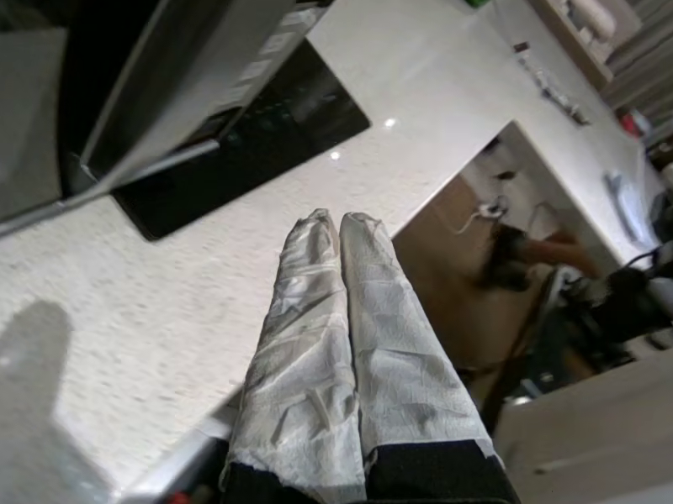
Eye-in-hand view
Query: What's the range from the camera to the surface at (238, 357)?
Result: Roughly 13.2 inches.
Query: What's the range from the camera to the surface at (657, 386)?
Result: Roughly 17.8 inches.
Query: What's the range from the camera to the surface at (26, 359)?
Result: Roughly 9.9 inches.
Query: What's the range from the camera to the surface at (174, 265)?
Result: Roughly 13.2 inches.
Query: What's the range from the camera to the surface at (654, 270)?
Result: Roughly 28.3 inches.
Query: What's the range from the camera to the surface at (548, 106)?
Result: Roughly 41.2 inches.
